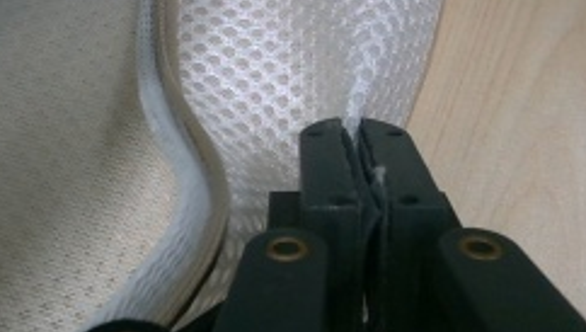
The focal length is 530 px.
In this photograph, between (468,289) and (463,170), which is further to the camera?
(463,170)

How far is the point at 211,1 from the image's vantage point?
109mm

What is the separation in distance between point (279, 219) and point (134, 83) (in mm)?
43

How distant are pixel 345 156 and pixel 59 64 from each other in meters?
0.058

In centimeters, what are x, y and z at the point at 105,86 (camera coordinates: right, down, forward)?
(-3.6, -1.5, 10.1)

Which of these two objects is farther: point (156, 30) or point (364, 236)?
point (156, 30)

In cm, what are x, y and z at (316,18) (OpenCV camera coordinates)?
(0.5, -3.0, 10.6)

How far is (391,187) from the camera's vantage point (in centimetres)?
7.8

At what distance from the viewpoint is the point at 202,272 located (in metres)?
0.090

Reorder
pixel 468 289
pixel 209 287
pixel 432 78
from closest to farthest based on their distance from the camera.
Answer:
pixel 468 289
pixel 209 287
pixel 432 78

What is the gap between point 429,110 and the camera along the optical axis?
115mm

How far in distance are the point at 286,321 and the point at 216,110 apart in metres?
0.053

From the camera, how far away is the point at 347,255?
0.251 ft

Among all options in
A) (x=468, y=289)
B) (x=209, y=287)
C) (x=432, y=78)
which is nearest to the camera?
(x=468, y=289)

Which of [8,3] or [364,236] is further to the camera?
[8,3]

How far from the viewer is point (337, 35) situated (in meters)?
0.105

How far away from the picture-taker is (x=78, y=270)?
0.299ft

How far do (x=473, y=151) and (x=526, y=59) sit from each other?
2.9 cm

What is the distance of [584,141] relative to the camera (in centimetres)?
12.2

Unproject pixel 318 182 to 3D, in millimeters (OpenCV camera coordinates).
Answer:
(4, 2, 80)

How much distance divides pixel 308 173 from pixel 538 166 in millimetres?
65

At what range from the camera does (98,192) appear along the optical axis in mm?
95

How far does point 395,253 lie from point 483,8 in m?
0.083
